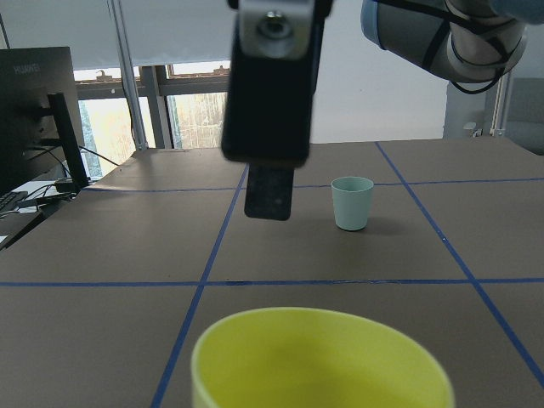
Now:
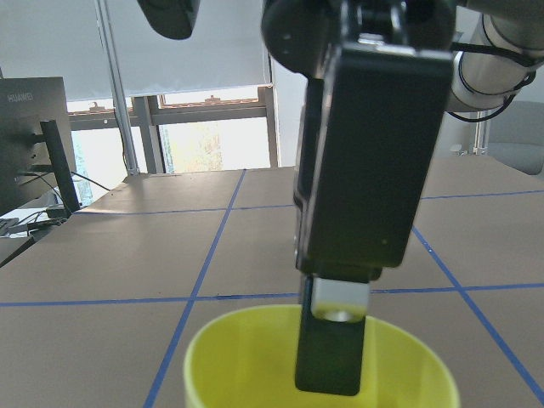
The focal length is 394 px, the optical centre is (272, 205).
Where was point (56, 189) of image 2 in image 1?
[64, 163]
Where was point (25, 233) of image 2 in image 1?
[35, 207]
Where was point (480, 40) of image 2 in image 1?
moved
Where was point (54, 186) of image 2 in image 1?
[62, 160]
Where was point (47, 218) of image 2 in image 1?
[56, 192]
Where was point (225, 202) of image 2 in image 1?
[235, 181]
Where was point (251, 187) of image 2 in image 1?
hidden
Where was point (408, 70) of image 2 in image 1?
moved
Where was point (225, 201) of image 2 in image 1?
[235, 179]
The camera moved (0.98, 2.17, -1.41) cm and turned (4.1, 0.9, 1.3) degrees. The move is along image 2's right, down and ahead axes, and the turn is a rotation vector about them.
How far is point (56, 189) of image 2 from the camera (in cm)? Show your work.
Match in image 1: (64, 163)
Lens distortion: small
Corrected for the turn = (64, 163) rotated by (-4.1, -0.9, -1.3) degrees = (56, 196)
Shift in y = 196 - 189 = 7 px, too small to triangulate
Depth by eye ~ 117.1 cm
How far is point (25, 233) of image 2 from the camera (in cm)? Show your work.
Match in image 1: (35, 207)
Lens distortion: small
Corrected for the turn = (35, 207) rotated by (-4.1, -0.9, -1.3) degrees = (26, 241)
Shift in y = 241 - 233 = 8 px, too small to triangulate
Depth by eye ~ 104.9 cm
